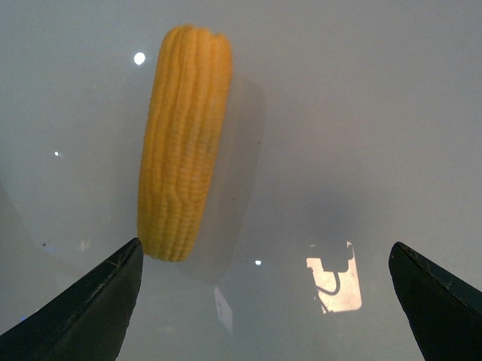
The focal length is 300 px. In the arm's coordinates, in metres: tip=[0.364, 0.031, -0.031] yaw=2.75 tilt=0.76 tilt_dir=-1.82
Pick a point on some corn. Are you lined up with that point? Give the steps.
Corn: at (194, 62)
Going straight down, the gripper lands at: (273, 253)
Gap right in the picture ≈ -0.045 m
Gap up in the picture ≈ 0.111 m
Picture right, in the arm's axes = (cos(yaw), sin(yaw)) = (cos(2.75), sin(2.75)) = (-0.924, 0.382)
Picture up, in the arm's axes = (-sin(yaw), cos(yaw)) = (-0.382, -0.924)
Move = gap right × picture right + gap up × picture up = -0.045 × (-0.924, 0.382) + 0.111 × (-0.382, -0.924) = (-0.001, -0.120) m
Goal = tip + move = (0.364, 0.031) + (-0.001, -0.120) = (0.363, -0.089) m
Length of the move = √((-0.001)² + (-0.120)²) = 0.120 m
Lined up (within 0.02 m)? 0.120 ≥ 0.02, so no
